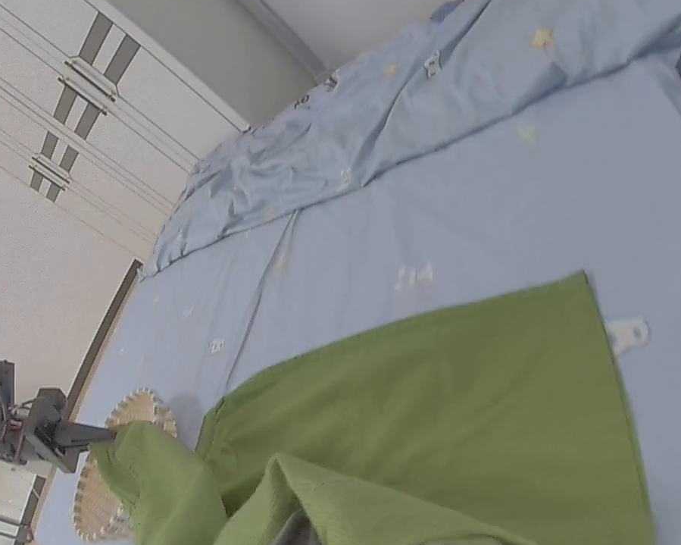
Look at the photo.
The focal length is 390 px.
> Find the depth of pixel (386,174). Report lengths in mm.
614mm
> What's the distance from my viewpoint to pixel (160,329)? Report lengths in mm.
931mm
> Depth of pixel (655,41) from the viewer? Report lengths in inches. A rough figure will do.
14in
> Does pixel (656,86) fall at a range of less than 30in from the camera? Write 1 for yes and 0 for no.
1
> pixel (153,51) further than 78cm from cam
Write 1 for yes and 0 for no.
1
